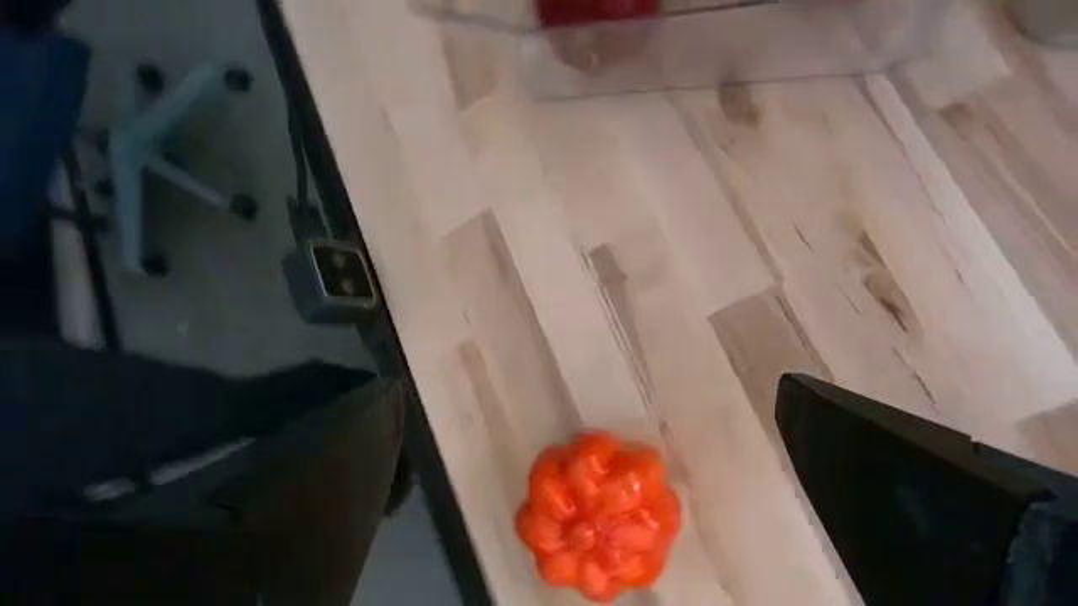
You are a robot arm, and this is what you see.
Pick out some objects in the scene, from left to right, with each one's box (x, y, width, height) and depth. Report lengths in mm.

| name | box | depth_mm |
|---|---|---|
| office chair base | [93, 64, 165, 212] | 1608 |
| black desk control box | [283, 239, 98, 86] | 330 |
| red object | [517, 433, 163, 170] | 251 |

